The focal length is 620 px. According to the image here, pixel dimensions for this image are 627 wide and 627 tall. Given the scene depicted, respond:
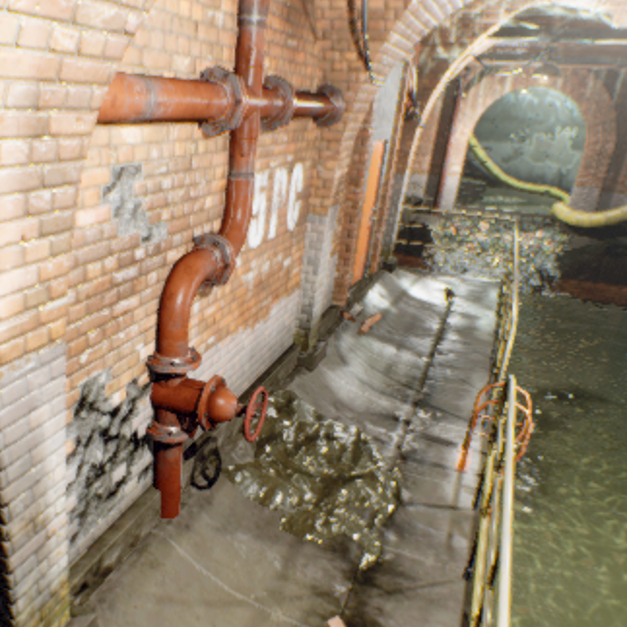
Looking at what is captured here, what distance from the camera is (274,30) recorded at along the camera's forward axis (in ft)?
16.3

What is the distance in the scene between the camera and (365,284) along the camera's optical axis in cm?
1091

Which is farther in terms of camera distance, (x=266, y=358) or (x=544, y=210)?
(x=544, y=210)

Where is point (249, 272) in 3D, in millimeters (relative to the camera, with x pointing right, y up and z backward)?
(-589, 331, -5429)

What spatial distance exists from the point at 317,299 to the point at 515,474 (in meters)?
11.2

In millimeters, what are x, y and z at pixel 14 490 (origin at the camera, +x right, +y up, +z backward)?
(-1287, -760, -2432)

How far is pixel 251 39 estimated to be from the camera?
4262 millimetres

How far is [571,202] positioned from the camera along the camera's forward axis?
66.5 ft

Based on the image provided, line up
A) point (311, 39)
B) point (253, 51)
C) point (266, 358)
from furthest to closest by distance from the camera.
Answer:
point (266, 358) → point (311, 39) → point (253, 51)

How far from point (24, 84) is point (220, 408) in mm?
2359

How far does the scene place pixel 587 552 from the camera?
14183 mm

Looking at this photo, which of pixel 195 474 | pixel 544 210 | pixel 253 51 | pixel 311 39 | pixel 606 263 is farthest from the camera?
pixel 544 210

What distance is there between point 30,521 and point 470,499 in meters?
4.39

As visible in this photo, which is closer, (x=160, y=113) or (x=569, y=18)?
(x=160, y=113)

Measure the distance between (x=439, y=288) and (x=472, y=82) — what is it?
32.0 ft

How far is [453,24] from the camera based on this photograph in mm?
10108

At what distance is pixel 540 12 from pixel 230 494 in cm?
836

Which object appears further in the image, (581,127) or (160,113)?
(581,127)

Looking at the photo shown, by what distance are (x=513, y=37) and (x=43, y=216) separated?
9.84 meters

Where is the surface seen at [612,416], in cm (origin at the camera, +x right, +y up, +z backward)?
(819, -305, -1903)

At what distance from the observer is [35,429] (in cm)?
251

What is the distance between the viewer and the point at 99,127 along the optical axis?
2972 millimetres

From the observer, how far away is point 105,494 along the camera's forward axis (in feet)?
11.8
